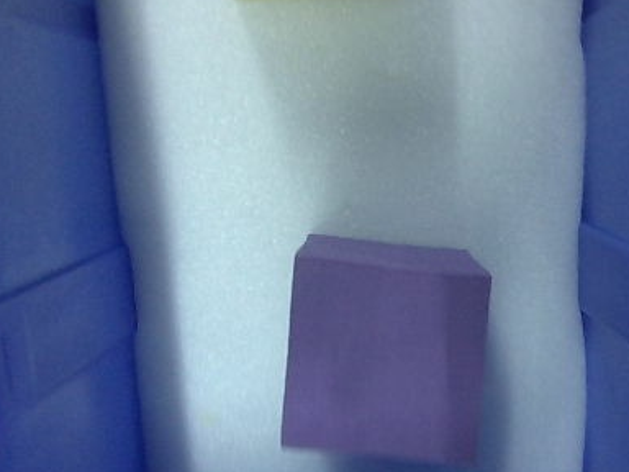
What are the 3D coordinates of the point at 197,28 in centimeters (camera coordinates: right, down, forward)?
(-4.1, -7.3, 28.2)

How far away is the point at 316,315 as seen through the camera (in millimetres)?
224

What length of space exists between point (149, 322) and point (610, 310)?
169mm

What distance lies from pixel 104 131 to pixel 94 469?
0.392 ft

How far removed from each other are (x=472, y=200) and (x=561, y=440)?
3.96 inches

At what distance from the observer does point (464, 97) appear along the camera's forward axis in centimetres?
27.6

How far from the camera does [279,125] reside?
284 mm

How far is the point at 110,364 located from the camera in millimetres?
274

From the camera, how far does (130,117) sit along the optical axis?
0.287 meters

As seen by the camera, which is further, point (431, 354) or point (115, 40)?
point (115, 40)

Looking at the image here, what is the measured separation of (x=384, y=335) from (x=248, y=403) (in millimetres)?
94

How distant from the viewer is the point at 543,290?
28.0 centimetres

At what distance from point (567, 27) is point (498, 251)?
8.3cm

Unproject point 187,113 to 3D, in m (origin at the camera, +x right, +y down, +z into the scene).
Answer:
(-0.046, -0.044, 0.286)

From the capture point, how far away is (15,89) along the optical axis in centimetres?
22.9

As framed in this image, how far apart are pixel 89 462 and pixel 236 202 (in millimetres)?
105

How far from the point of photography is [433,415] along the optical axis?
0.223 m

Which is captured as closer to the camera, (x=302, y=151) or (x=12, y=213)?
(x=12, y=213)

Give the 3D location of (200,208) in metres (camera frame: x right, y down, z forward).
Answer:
(-0.042, -0.010, 0.289)

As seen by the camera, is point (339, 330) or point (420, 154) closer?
point (339, 330)

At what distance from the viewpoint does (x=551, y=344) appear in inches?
11.11
